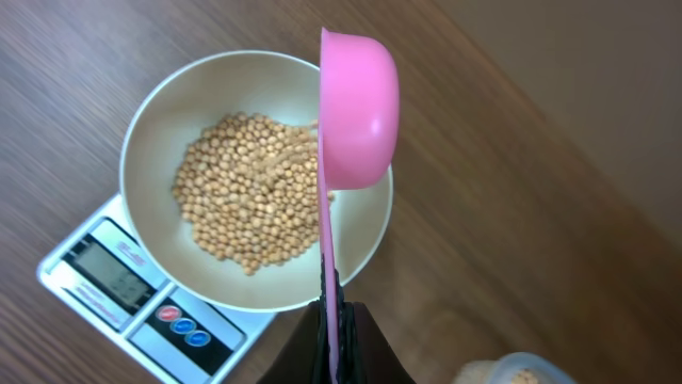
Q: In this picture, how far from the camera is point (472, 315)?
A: Approximately 355 mm.
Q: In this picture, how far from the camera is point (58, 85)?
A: Approximately 282 mm.
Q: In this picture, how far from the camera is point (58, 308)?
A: Approximately 251 mm.
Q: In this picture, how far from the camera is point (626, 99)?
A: Approximately 379 mm.
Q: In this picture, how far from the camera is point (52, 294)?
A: Approximately 252 mm.
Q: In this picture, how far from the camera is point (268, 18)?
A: Approximately 355 mm.
